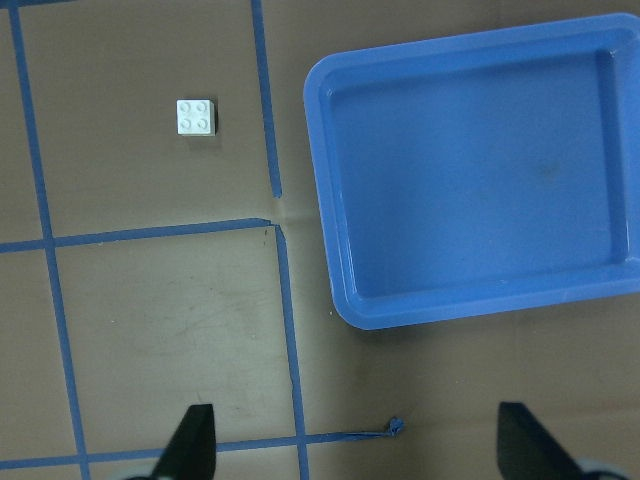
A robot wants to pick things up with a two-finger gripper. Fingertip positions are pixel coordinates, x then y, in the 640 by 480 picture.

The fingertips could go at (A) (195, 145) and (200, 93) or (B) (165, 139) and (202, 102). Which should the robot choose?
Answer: A

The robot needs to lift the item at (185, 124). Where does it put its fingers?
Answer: [[170, 120], [225, 119]]

